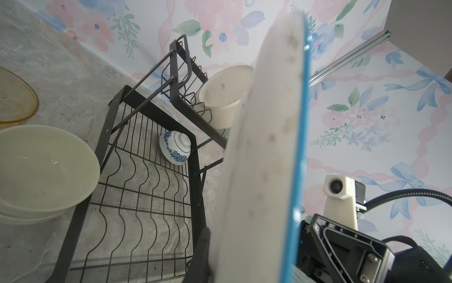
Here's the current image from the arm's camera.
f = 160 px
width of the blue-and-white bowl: 9.3 centimeters
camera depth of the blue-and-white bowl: 48.4 centimeters
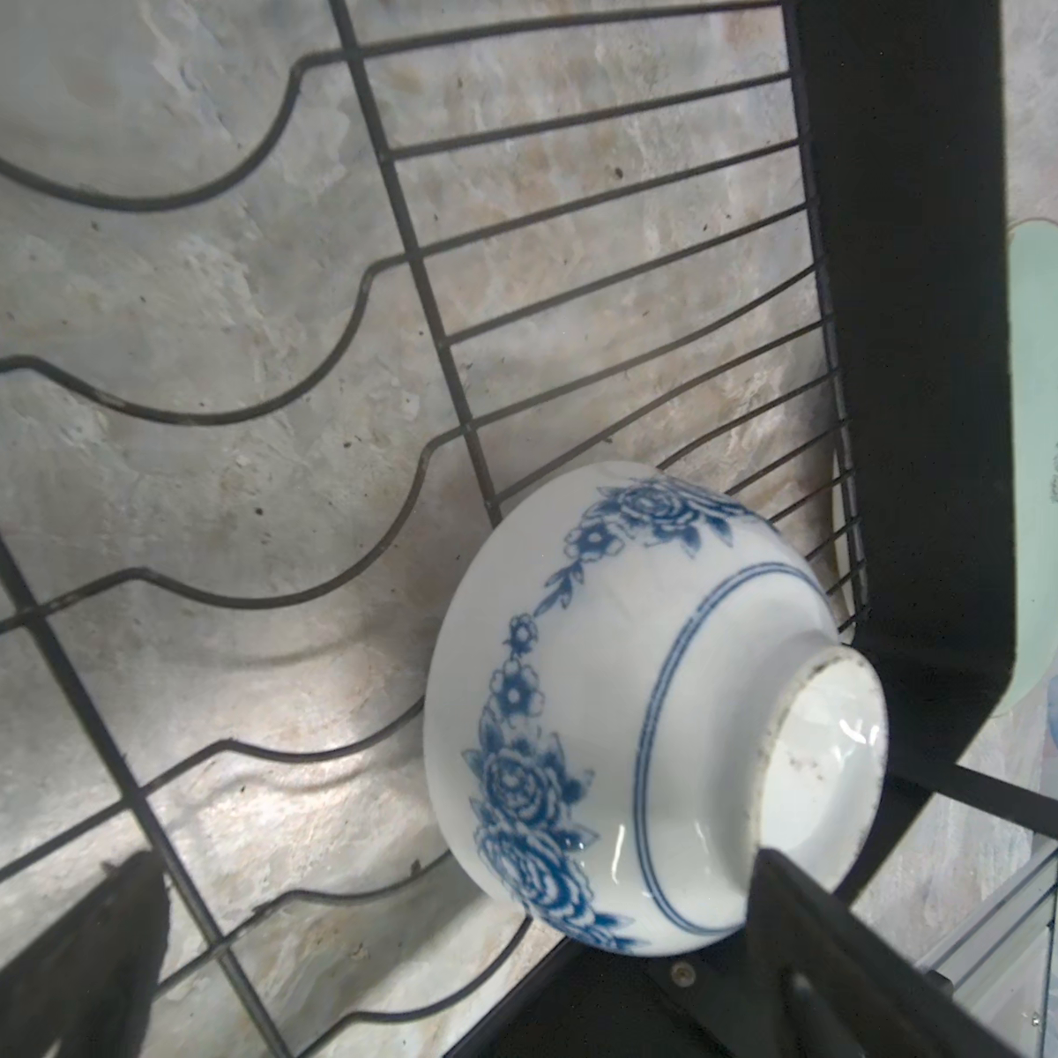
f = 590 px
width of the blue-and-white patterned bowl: 9.7 centimeters
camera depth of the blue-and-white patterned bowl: 10.8 centimeters
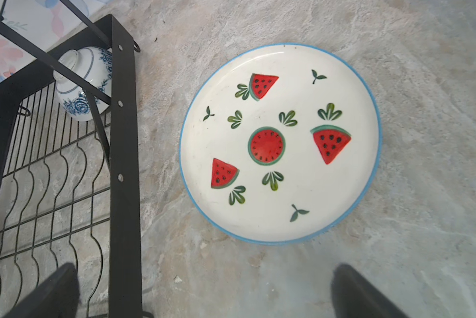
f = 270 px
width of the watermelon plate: 20.5 centimeters
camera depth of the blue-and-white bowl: 38.0 centimeters
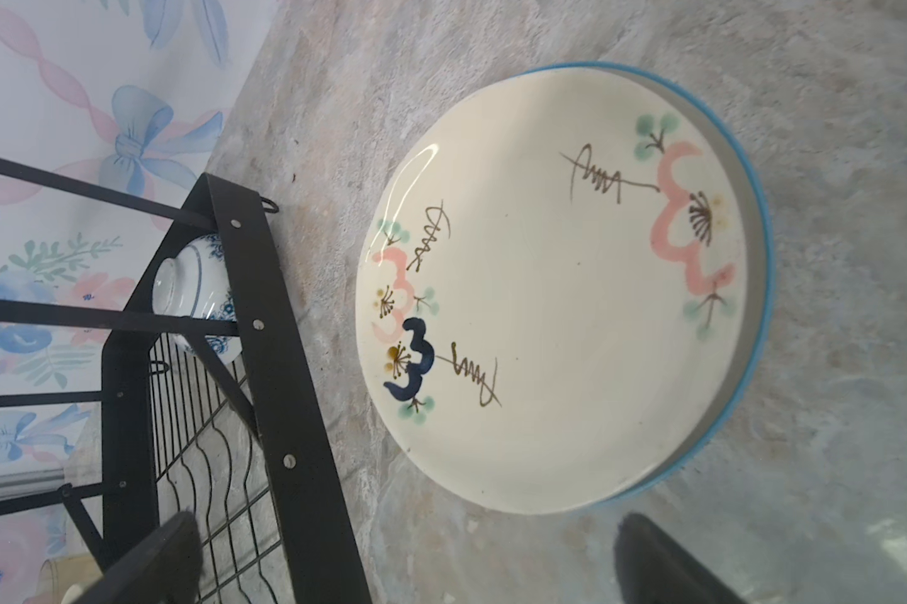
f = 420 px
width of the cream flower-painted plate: 20.6 centimeters
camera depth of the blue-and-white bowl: 34.2 centimeters
